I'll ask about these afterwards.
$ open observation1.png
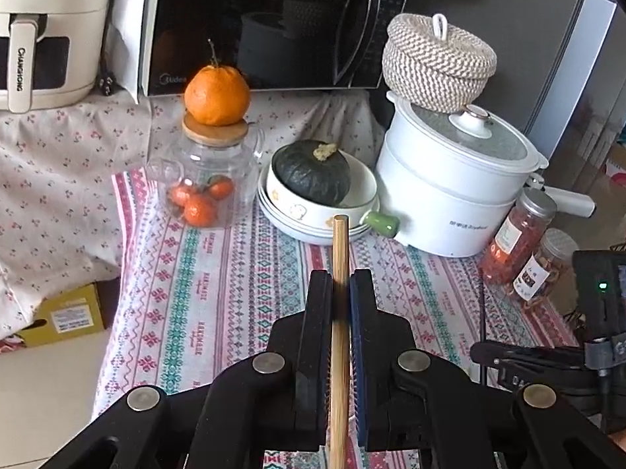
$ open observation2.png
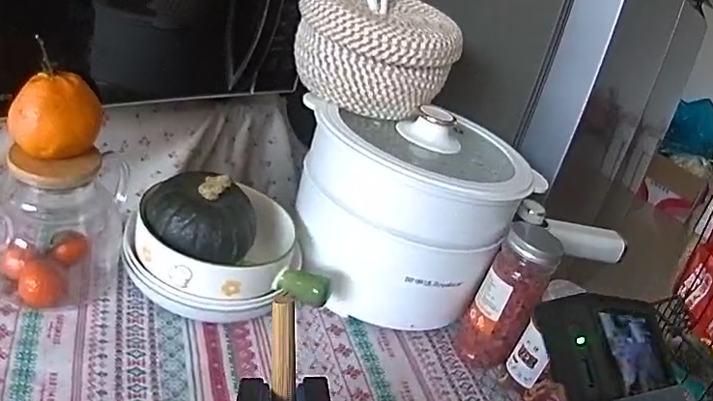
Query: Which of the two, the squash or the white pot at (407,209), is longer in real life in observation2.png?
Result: white pot
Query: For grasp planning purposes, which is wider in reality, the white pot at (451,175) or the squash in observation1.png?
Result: white pot
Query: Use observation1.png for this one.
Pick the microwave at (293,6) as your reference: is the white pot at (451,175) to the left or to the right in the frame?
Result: right
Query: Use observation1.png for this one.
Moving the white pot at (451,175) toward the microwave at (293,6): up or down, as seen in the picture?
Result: up
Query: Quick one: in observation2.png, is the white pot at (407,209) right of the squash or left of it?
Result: right
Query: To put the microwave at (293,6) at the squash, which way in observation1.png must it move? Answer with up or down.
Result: down
